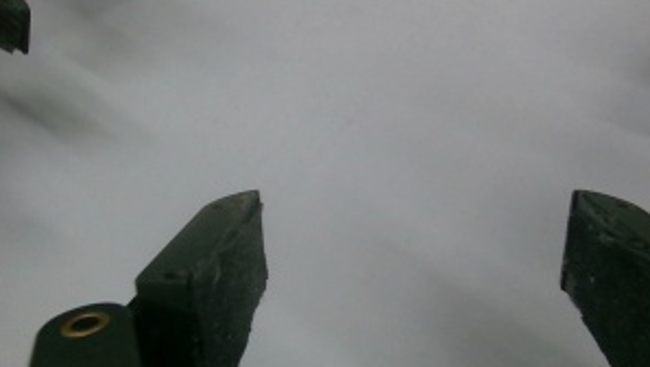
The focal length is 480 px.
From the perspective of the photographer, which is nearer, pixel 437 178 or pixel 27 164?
pixel 437 178

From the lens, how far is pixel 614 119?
0.16m

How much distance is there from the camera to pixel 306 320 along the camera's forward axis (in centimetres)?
15.0

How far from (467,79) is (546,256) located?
8.4 centimetres

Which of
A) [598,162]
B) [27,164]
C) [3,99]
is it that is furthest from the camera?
[3,99]

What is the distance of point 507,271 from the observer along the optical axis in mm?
141

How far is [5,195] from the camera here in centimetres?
22.0

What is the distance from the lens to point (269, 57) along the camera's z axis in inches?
9.13

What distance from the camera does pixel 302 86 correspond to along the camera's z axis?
21.4 cm

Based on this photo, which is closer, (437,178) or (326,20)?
(437,178)

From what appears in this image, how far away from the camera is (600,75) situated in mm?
175

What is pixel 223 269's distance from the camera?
7.7cm

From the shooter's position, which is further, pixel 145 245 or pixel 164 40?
pixel 164 40

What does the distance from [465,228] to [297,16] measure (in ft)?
0.49

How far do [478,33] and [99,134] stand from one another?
0.583 feet

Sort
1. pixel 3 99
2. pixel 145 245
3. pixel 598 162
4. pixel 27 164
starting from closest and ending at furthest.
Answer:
pixel 598 162 → pixel 145 245 → pixel 27 164 → pixel 3 99

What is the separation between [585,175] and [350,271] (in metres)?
0.09

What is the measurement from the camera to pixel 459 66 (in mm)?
197

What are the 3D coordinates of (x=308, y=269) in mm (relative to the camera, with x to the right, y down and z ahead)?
(-5, 29, 160)

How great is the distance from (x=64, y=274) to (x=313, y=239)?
0.313ft

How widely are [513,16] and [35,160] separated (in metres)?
0.23

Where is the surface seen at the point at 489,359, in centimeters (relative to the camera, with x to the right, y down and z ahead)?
(4.7, 5.0, 12.8)

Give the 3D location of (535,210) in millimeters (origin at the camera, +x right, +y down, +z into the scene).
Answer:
(70, 9, 151)
